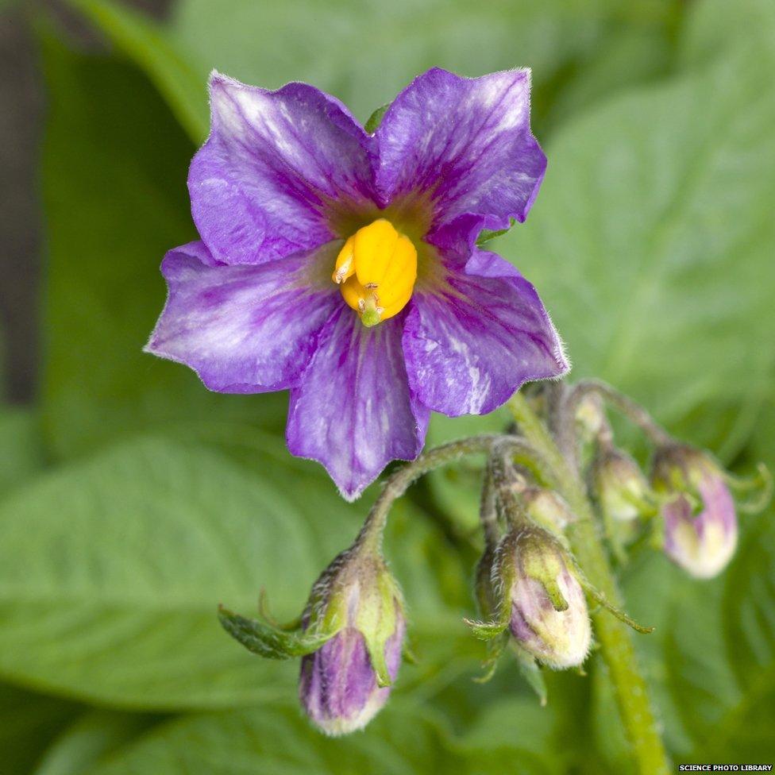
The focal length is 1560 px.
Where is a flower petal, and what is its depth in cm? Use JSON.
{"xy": [242, 318], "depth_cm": 12.0}
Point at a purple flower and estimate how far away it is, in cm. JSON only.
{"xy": [360, 263], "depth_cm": 11.9}
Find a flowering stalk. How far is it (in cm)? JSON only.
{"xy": [433, 464], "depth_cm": 12.6}
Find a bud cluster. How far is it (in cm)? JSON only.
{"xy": [514, 553], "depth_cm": 12.0}
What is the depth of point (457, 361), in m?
0.117
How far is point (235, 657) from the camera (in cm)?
16.7
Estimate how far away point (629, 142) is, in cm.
17.6
